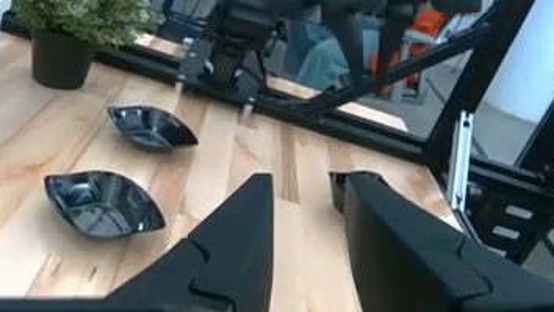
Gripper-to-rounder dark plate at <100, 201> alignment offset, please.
15.8 cm to the left; 17.2 cm down.

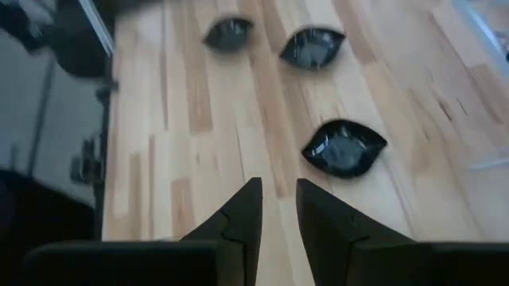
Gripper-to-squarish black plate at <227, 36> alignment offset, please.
6.4 cm to the left; 7.5 cm up.

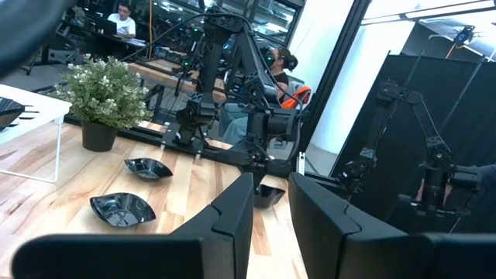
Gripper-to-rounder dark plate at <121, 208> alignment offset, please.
23.3 cm to the left; 20.0 cm down.

